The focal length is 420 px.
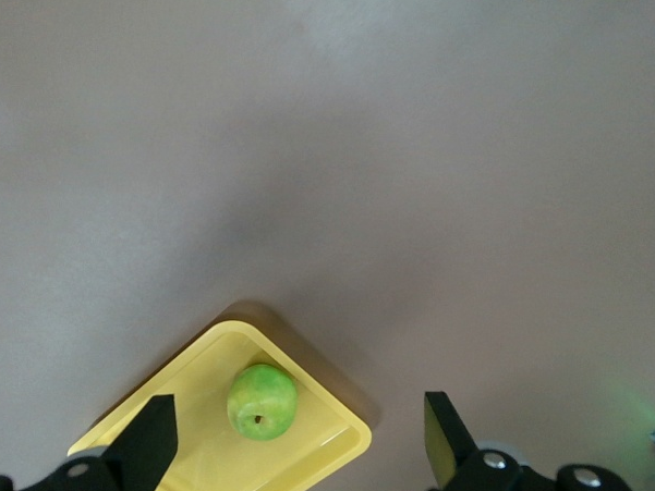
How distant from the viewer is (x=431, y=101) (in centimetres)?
41.3

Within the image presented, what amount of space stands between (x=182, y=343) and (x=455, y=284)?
334 mm

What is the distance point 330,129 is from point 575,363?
0.432 m

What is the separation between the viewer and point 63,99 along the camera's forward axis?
403 mm

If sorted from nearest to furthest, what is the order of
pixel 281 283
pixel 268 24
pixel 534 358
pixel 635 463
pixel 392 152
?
pixel 268 24
pixel 392 152
pixel 281 283
pixel 534 358
pixel 635 463

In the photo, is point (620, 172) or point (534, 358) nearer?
point (620, 172)

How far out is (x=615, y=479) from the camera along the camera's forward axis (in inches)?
3.73

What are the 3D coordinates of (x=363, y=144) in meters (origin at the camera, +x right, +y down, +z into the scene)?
(0.036, -0.102, 0.427)

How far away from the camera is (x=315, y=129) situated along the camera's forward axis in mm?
421

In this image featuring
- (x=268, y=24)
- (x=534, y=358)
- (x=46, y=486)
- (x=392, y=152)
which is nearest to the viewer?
(x=46, y=486)

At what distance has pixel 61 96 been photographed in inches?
15.82

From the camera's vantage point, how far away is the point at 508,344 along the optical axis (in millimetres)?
524

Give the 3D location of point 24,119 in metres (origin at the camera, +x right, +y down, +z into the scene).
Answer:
(-0.296, -0.123, 0.409)

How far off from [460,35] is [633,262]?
1.087ft

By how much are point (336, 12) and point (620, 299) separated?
18.12 inches

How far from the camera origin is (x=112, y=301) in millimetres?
488

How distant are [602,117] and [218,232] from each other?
1.358 ft

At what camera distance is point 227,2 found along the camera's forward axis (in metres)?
0.376

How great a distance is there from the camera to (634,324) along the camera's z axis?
51.8cm

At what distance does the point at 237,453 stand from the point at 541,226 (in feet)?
1.603

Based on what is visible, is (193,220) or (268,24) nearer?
(268,24)

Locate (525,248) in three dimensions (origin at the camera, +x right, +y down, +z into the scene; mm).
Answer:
(224, 4, 475)
